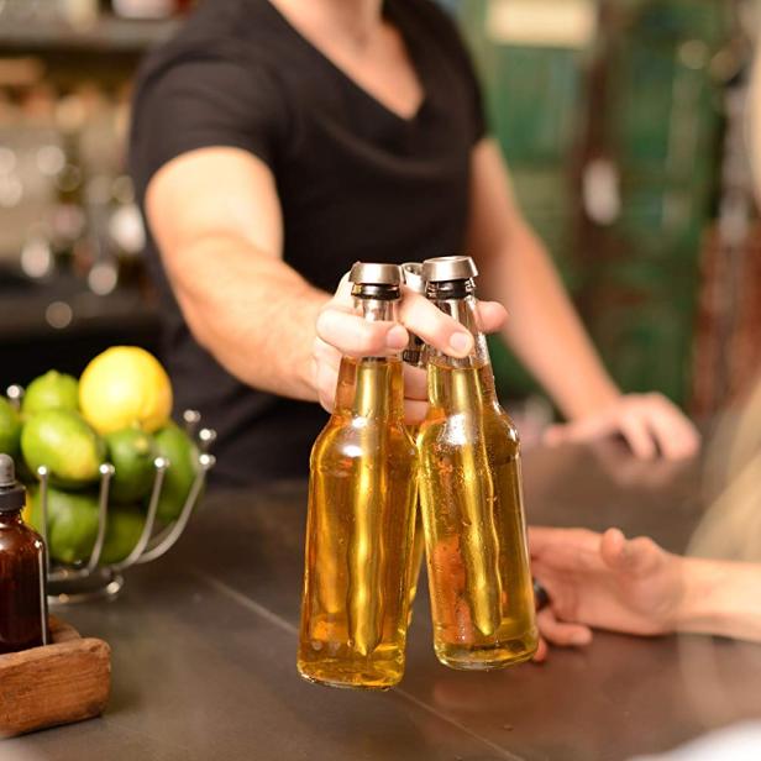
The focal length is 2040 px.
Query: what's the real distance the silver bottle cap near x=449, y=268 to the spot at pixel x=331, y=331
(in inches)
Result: The distance is about 2.9 inches.
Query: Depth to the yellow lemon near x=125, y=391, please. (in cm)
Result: Somewhere near 138.9 centimetres.
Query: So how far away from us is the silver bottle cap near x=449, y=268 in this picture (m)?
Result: It's 1.121 metres away.
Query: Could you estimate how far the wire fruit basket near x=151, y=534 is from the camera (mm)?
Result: Approximately 1491 millimetres.
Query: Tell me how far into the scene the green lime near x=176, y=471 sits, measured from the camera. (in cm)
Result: I'd say 139.0 centimetres.
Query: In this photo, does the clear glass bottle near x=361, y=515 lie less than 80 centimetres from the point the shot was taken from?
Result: No.
